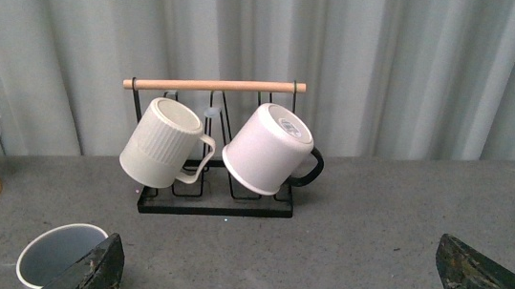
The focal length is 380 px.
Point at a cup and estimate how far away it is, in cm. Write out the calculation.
Pixel: (167, 134)
Edges: (148, 186), (191, 111)
Apparent size = √((191 − 148)² + (186 − 111)²) = 86 px
Actual size ≈ 11.6 cm
Depth = focal length × actual size / apparent size = 380 × 11.6 / 86 = 51.3 cm
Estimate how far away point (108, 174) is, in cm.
64.9
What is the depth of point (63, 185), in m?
0.62
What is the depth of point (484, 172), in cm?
66.5
